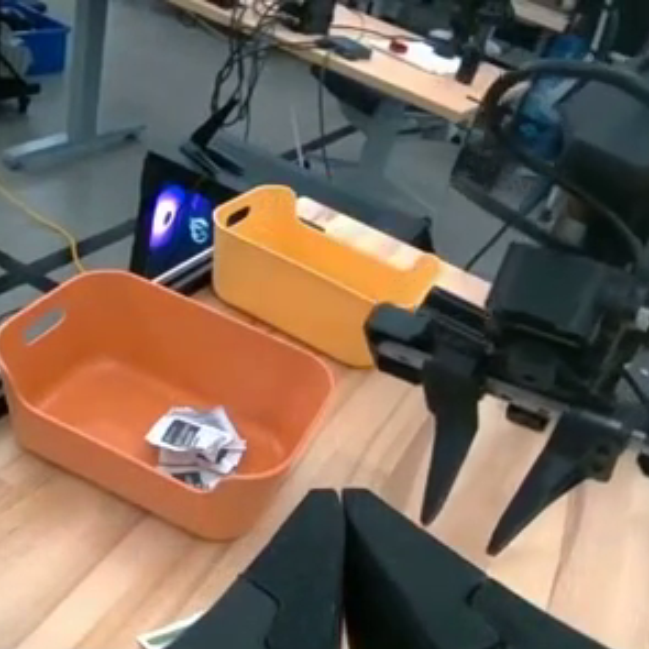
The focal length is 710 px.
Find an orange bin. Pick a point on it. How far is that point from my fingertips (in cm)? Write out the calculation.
Where the fingertips would meet: at (344, 526), depth ~ 11.0 cm
Orange bin: at (113, 353), depth ~ 55.2 cm
Forward = object depth - fingertip depth = 55.2 - 11.0 = 44.2 cm
Right of the fingertips ~ -13.8 cm
Down from the fingertips ~ -5.7 cm
Distance = sqrt(forward**2 + right**2 + down**2) = sqrt(44.2**2 + (-13.8)**2 + (-5.7)**2) = 46.7 cm
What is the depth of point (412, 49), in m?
2.076
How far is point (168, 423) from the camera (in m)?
0.504
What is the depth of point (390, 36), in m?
2.144
